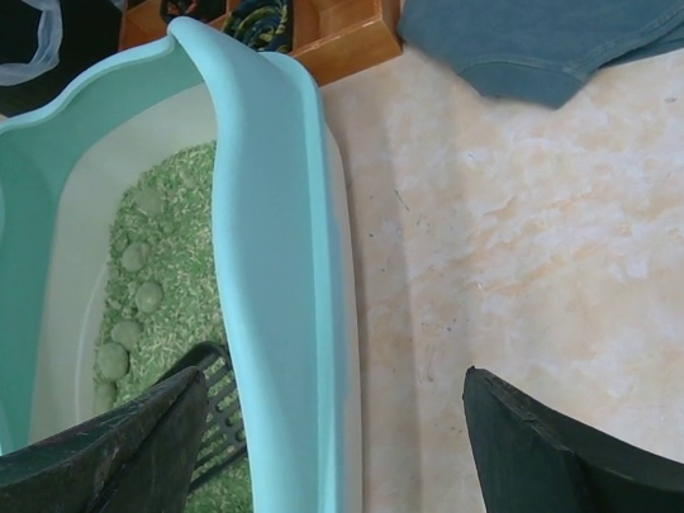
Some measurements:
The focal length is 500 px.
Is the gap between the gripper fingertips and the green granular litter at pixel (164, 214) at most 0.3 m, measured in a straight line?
No.
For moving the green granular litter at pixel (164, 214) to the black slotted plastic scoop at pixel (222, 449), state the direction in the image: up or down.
Down.
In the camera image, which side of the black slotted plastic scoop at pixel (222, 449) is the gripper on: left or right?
Right.
